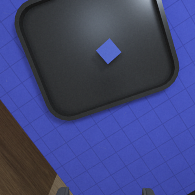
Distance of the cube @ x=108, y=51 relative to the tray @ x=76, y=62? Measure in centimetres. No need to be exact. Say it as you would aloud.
Seven centimetres.

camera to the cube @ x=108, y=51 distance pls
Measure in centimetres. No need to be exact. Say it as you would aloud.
Thirty-eight centimetres.

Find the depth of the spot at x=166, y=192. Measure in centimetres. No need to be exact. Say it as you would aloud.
Forty-six centimetres.

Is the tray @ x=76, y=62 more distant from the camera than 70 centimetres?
Nope.

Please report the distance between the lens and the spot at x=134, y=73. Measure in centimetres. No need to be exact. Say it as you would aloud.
Forty-one centimetres.

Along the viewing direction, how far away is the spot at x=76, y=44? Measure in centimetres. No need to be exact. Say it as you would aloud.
Forty-one centimetres.

